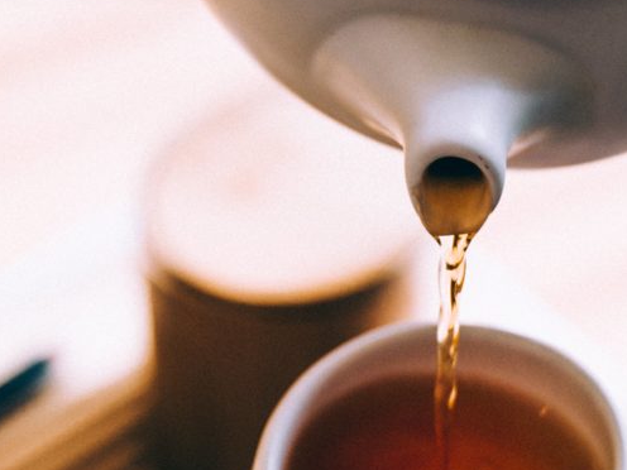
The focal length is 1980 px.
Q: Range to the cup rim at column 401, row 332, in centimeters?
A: Its depth is about 36.8 cm.
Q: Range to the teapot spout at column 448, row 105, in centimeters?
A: Its depth is about 29.8 cm.
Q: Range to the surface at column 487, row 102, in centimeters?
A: Its depth is about 29.9 cm.
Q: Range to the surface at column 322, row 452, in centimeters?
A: Its depth is about 37.3 cm.
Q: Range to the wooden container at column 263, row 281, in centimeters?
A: Its depth is about 41.9 cm.
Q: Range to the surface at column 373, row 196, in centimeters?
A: Its depth is about 45.7 cm.
